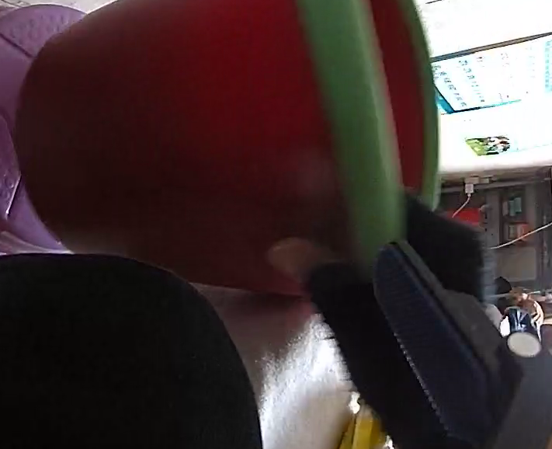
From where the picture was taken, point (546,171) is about 94.1 in away.
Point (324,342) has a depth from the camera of 12.4 in.
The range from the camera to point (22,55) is 13.1 in.
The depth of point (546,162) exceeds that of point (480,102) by 44.2 in.
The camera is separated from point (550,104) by 40.8 in.
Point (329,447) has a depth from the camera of 13.3 in.
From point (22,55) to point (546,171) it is 106.4 in.
